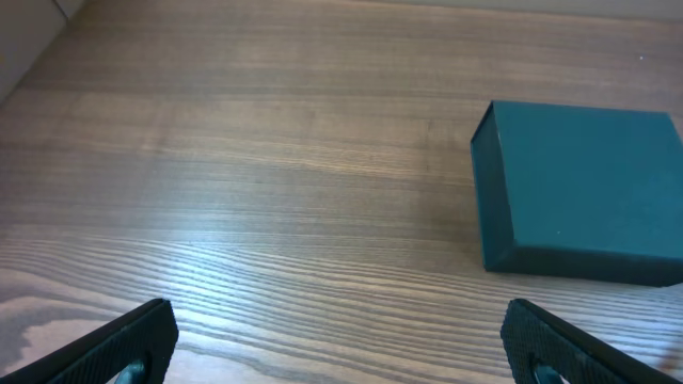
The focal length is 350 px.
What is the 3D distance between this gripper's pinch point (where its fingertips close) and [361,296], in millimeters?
288

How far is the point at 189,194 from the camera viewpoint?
0.432 m

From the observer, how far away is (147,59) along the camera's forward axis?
0.556m

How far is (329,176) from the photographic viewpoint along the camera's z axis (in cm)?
44.5

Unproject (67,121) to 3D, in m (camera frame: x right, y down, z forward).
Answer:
(-0.395, -0.104, 0.494)

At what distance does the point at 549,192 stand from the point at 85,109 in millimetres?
616

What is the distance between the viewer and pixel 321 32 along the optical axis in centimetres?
58.5

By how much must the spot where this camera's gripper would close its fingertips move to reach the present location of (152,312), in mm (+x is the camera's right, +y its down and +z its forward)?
(-45, -5, -11)

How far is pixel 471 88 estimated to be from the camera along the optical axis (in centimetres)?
52.2

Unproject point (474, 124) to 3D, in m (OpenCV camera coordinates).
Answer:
(0.187, -0.097, 0.488)

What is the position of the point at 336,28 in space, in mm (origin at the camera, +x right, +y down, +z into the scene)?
(-8, -283, 592)

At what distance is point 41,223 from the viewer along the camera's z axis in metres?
0.415

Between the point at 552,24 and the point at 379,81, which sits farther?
the point at 552,24

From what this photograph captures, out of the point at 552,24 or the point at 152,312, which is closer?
the point at 152,312

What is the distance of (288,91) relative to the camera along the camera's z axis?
1.703ft

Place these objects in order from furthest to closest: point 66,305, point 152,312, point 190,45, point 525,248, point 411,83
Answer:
point 190,45 > point 411,83 > point 66,305 > point 525,248 > point 152,312

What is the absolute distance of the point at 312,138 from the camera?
1.560 feet

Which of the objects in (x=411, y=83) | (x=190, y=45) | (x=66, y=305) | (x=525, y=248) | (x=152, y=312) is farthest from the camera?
(x=190, y=45)

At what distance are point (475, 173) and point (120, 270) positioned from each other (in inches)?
17.27

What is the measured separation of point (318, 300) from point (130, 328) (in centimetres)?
30.8

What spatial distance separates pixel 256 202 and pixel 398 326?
0.219 meters

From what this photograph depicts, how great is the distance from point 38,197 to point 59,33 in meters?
0.337

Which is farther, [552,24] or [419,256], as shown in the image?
[552,24]

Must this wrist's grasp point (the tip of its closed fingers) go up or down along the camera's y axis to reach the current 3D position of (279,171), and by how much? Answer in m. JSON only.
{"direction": "up", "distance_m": 0.062}

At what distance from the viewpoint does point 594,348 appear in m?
0.066

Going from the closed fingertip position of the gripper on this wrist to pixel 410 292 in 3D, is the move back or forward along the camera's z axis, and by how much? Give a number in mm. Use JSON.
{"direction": "forward", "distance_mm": 278}

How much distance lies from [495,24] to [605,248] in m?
0.447
